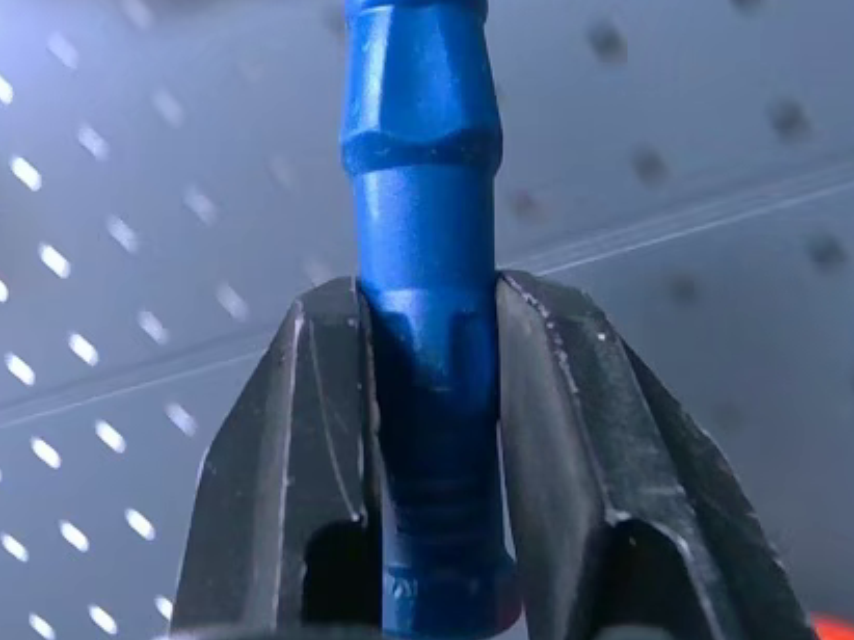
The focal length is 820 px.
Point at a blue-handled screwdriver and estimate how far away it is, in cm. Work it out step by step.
Location: (422, 146)
Opposite edges: (363, 291), (494, 288)
Size in pixels = √((494 - 363)² + (291 - 288)²) = 131 px
True size ≈ 1.5 cm
Depth = focal length × true size / size in pixels = 820 × 1.5 / 131 = 9.4 cm
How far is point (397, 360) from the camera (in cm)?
9.3
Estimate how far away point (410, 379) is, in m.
0.09
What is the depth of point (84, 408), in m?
0.21
